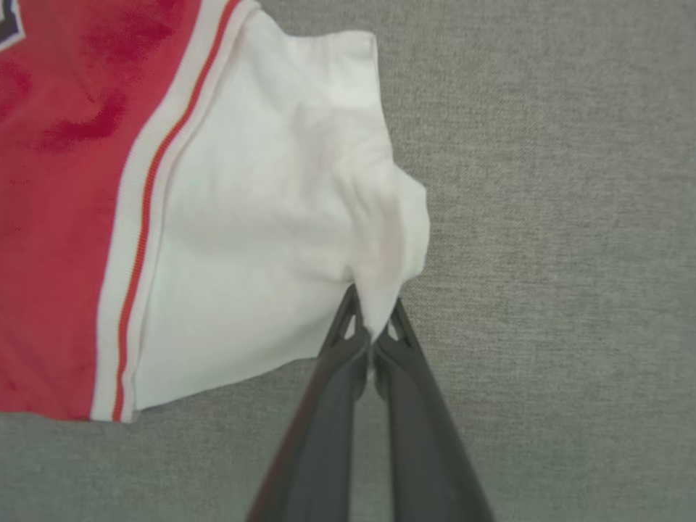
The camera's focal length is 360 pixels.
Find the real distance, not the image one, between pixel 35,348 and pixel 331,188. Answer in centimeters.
12.3 cm.

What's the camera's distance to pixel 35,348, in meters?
0.128 m.

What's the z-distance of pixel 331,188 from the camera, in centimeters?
11.2 cm.

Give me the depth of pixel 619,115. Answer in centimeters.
12.8 cm.

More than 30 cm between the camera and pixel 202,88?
No.

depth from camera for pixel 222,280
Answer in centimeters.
12.6 cm.

